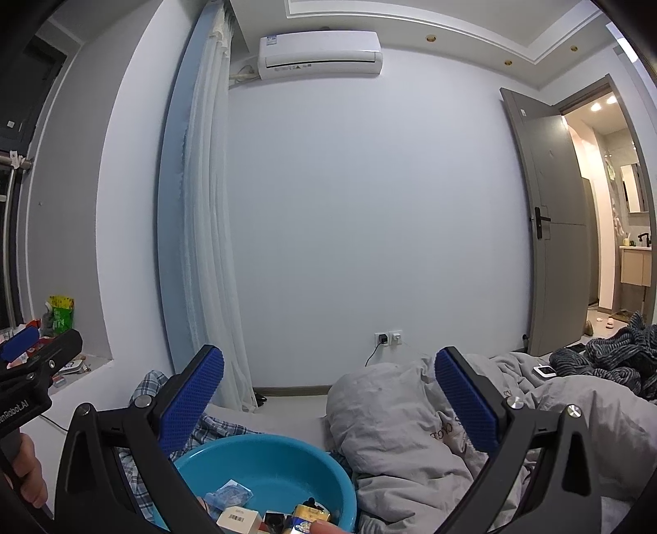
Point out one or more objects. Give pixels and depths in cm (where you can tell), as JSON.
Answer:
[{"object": "blue snack packet", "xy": [230, 493]}, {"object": "blue basin", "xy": [263, 460], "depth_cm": 41.0}, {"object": "bed", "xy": [308, 429], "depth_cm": 57.5}, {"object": "rumpled grey duvet", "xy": [411, 415], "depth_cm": 42.4}]

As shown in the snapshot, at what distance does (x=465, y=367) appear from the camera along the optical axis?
0.093 m

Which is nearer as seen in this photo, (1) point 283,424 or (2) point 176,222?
(1) point 283,424

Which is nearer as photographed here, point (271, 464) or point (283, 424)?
point (271, 464)

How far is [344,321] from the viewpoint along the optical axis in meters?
1.467

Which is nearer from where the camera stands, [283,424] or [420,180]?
[283,424]

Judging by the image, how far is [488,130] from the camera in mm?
1358

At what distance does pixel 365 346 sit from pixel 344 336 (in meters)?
0.149

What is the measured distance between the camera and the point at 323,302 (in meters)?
1.455

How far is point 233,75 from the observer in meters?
1.242

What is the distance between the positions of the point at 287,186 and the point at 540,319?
1998 millimetres

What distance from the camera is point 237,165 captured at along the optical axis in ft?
4.520

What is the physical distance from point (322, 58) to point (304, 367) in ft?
6.464

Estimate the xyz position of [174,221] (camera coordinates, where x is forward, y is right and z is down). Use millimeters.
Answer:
(804, -569, -196)

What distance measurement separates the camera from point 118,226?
2.025 ft

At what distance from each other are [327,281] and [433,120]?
1293 mm

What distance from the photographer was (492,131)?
1.358 m

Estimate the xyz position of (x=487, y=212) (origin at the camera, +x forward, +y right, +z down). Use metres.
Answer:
(1.413, 1.078, -0.411)
